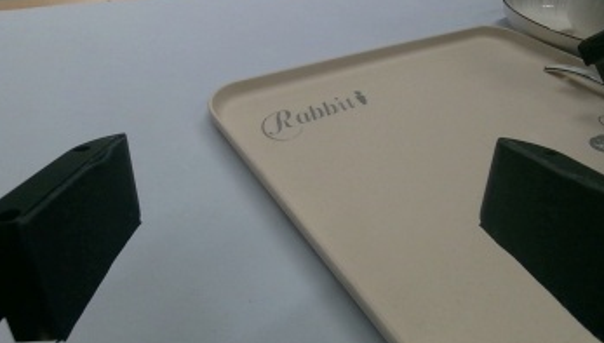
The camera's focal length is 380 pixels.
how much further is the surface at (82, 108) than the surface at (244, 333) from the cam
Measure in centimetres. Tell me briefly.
9.7 cm.

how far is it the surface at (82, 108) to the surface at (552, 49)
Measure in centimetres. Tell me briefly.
approx 45.1 cm

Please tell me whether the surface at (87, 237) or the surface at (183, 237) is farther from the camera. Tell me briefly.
I think the surface at (183, 237).

